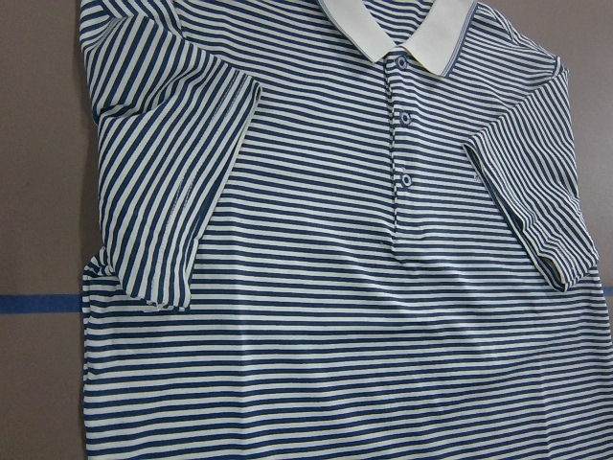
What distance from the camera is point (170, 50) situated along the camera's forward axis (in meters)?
0.271

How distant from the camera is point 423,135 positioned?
36.9cm

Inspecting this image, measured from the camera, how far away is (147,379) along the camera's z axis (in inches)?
10.06

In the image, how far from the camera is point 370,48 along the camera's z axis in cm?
34.9

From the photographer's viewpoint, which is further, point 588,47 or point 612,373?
point 588,47

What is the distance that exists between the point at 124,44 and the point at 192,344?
0.184 metres

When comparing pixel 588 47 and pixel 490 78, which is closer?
pixel 490 78

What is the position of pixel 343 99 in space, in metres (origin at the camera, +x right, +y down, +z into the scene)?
(0.028, -0.103, 0.343)

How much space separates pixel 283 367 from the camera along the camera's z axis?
292 mm

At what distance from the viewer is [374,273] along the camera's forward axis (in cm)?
33.4

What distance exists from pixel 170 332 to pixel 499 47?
0.393 m

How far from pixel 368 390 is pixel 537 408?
6.88 inches

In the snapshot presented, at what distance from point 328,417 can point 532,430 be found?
19.8cm

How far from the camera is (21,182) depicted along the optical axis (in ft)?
0.803

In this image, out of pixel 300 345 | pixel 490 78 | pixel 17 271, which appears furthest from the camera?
pixel 490 78

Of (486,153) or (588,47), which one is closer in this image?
(486,153)

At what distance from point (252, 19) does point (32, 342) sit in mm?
251

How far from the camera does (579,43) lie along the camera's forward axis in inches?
19.52

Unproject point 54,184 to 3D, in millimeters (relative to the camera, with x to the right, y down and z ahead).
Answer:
(-143, -27, 252)

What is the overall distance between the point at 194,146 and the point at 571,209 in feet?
1.155

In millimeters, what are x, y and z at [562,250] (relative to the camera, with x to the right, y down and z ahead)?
(237, 17, 412)

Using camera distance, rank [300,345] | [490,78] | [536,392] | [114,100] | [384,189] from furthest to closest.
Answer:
[490,78]
[536,392]
[384,189]
[300,345]
[114,100]

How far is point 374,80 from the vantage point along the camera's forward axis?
357mm
